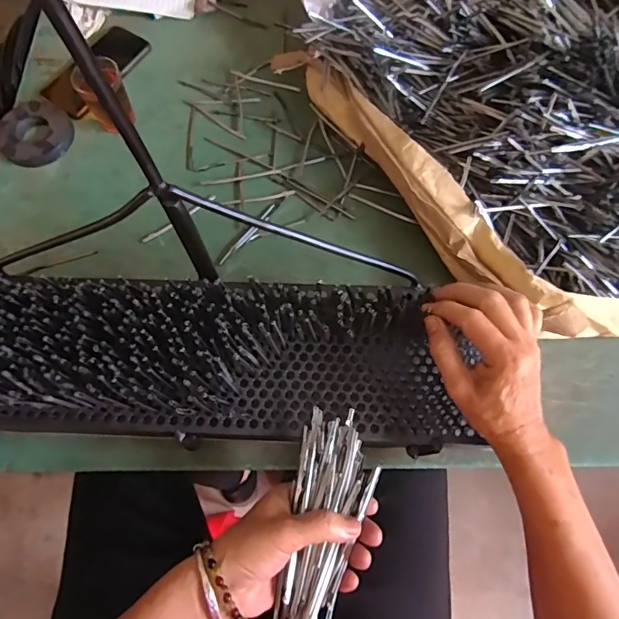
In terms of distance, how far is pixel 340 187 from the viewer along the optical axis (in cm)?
57.6

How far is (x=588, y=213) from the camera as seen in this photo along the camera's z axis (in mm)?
491

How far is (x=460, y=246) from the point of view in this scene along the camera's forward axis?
495 millimetres

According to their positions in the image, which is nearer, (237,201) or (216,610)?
(216,610)

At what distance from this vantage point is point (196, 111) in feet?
2.039

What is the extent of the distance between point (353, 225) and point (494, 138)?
0.598 feet

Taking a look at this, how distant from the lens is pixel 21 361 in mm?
381

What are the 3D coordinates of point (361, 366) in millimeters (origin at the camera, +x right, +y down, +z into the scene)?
(48, 51, 432)

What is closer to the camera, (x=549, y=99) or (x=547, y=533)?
(x=547, y=533)

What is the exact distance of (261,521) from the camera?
0.356 meters

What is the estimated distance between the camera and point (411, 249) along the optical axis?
1.798 feet

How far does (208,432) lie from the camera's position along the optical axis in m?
0.409

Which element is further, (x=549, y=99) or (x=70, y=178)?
(x=70, y=178)

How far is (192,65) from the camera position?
2.090 feet

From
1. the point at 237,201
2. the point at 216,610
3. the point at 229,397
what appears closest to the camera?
the point at 216,610

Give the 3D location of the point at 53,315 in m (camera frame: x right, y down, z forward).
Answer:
(-0.224, 0.004, 0.395)

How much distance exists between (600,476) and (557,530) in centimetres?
90.0

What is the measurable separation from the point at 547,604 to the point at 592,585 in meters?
0.041

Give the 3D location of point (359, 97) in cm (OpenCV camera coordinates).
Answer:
(6.0, -25.4, 53.1)

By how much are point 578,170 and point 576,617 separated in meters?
0.397

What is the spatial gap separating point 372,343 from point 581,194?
0.278 metres

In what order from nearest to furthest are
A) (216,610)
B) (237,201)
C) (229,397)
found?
(216,610), (229,397), (237,201)

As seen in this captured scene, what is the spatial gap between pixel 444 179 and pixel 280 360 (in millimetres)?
272
